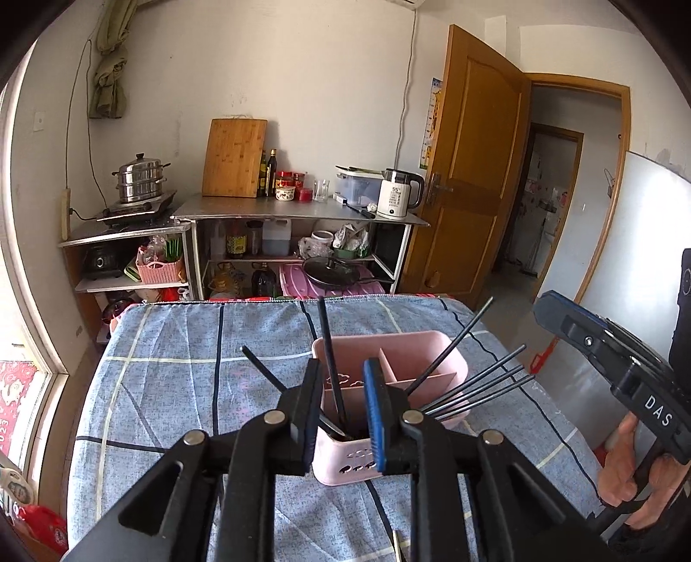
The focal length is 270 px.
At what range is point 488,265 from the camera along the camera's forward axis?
1753 millimetres

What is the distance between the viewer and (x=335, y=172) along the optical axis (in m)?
1.426

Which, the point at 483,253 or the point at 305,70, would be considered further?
the point at 483,253

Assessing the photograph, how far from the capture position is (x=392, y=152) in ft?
4.789

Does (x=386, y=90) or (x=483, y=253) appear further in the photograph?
(x=483, y=253)

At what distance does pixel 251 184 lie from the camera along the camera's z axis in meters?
1.253

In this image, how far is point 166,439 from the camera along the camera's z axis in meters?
0.234

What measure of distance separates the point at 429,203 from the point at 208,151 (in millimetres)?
1221

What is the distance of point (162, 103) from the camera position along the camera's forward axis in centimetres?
88.6

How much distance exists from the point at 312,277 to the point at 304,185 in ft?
1.842

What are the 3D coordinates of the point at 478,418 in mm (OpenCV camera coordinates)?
(206, 182, 332)

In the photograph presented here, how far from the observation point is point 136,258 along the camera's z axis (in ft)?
3.238

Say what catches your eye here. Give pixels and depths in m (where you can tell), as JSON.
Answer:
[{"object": "blue checked tablecloth", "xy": [181, 389], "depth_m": 0.304}, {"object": "cutting board", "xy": [236, 158], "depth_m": 1.170}, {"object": "pink divided utensil holder", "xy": [432, 354]}, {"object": "wooden door", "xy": [467, 173], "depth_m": 1.291}]

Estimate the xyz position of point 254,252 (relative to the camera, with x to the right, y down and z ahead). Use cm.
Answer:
(-48.3, -24.9, 141.5)

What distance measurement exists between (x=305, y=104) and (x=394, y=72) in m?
0.599

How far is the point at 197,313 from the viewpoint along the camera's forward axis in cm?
44.3

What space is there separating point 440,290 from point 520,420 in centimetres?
147.5

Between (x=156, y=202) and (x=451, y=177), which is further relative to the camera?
(x=451, y=177)
